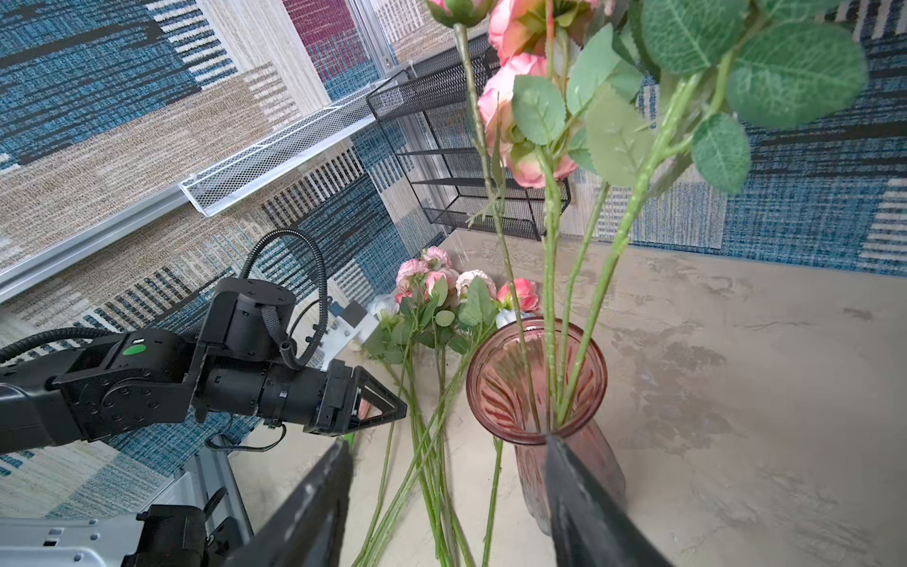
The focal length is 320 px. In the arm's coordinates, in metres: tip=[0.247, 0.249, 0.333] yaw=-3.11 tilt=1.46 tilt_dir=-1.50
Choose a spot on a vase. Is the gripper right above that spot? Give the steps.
Vase: pixel (495, 408)
Where the gripper would land: below the picture
Offset right in the picture ≈ -0.007 m
Offset up in the picture ≈ 0.101 m
Picture right, in the arm's axes = (cos(yaw), sin(yaw)) = (cos(-3.11), sin(-3.11)) = (-1.000, -0.032)
Picture up, in the arm's axes = (-sin(yaw), cos(yaw)) = (0.032, -1.000)
Move = offset right × picture right + offset up × picture up = -0.007 × (-1.000, -0.032) + 0.101 × (0.032, -1.000) = (0.010, -0.101) m
Goal = tip + move = (0.247, 0.249) + (0.010, -0.101) = (0.257, 0.148) m
Length of the move = √(0.010² + (-0.101)²) = 0.101 m
Lined up (within 0.02 m)? 0.101 ≥ 0.02, so no
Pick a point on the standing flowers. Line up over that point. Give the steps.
Standing flowers: pixel (520, 112)
Where the gripper would land: below the picture
Offset right in the picture ≈ 0.067 m
Offset up in the picture ≈ 0.161 m
Picture right, in the arm's axes = (cos(yaw), sin(yaw)) = (cos(-3.11), sin(-3.11)) = (-1.000, -0.032)
Picture up, in the arm's axes = (-sin(yaw), cos(yaw)) = (0.032, -1.000)
Move = offset right × picture right + offset up × picture up = 0.067 × (-1.000, -0.032) + 0.161 × (0.032, -1.000) = (-0.062, -0.163) m
Goal = tip + move = (0.247, 0.249) + (-0.062, -0.163) = (0.185, 0.086) m
Length of the move = √((-0.062)² + (-0.163)²) = 0.174 m
Lined up already (within 0.02 m)? 0.174 ≥ 0.02, so no
